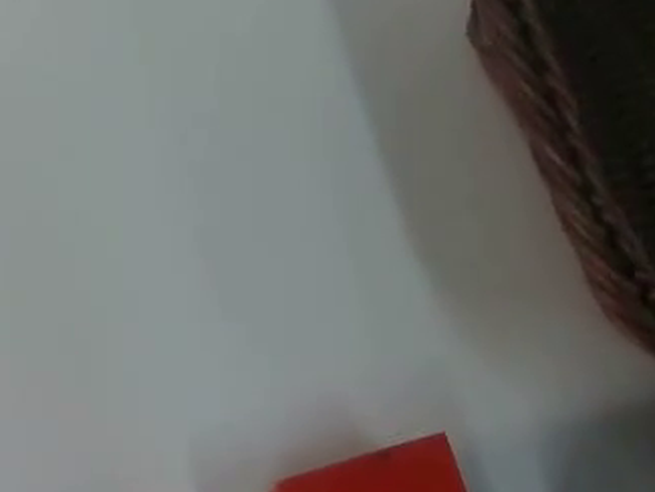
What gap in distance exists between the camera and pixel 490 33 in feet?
1.196

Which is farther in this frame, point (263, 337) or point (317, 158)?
point (317, 158)

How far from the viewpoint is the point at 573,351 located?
400 millimetres

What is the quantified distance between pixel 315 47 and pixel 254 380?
0.122 metres

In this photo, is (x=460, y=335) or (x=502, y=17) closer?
(x=502, y=17)

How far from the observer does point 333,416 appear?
377 mm

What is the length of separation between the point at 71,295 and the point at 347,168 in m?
0.101

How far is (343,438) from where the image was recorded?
0.375 meters

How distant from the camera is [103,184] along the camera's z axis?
393 millimetres

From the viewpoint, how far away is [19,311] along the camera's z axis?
372mm

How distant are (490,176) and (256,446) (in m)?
0.124

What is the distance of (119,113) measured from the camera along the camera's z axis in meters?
0.404

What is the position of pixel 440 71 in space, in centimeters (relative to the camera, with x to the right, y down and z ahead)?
(3.9, -6.0, 43.2)

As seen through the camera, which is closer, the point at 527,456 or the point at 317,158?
the point at 527,456

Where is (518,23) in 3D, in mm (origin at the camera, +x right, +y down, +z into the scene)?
(55, -64, 360)

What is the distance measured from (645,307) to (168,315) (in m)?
0.143

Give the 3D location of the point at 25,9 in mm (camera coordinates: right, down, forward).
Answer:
(-101, -79, 413)

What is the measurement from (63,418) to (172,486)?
0.038m

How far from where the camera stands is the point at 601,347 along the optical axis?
1.320 ft

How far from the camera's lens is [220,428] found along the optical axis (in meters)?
0.369

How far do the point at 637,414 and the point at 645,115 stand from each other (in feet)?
0.328
